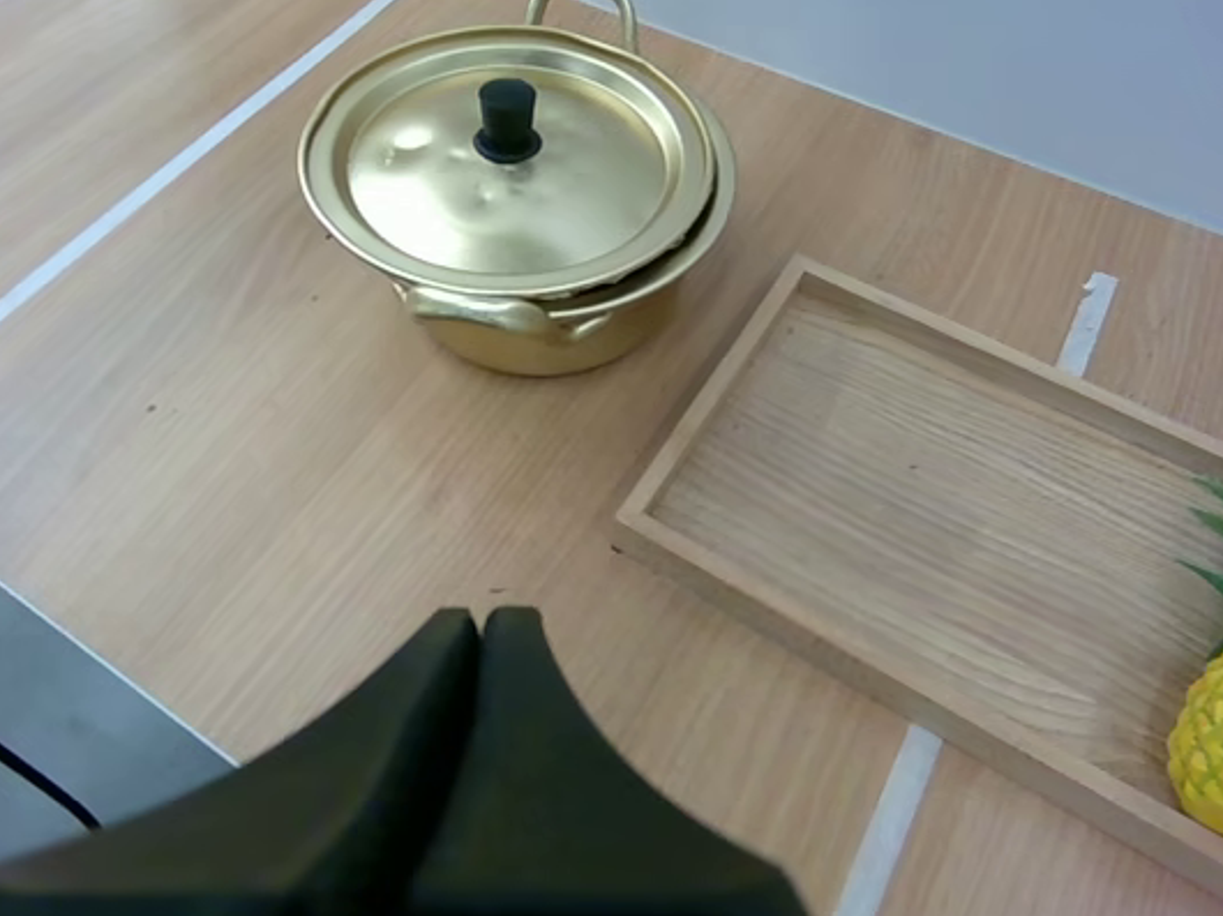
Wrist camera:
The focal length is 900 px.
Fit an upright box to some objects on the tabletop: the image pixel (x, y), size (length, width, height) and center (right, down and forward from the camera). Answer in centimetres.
- gold metal pot: [591, 328]; [13.6, 4.5, 8.7]; [-1.2, -5.9, 36.3] cm

